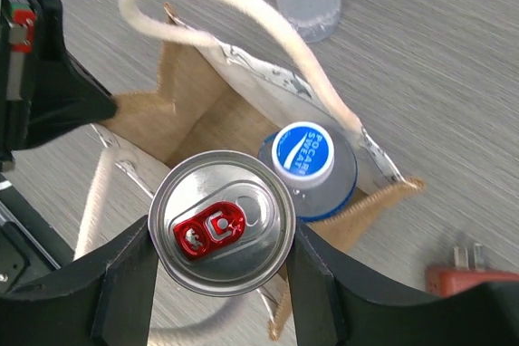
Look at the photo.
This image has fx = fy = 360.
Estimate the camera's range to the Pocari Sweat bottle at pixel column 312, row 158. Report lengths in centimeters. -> Close to 16.7 centimeters.
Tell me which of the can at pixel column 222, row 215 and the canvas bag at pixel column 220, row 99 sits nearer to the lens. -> The can, it seems.
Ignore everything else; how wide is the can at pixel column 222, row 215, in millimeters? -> About 49 millimeters, judging by the image.
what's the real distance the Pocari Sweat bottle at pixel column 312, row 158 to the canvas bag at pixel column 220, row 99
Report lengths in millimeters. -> About 251 millimeters.
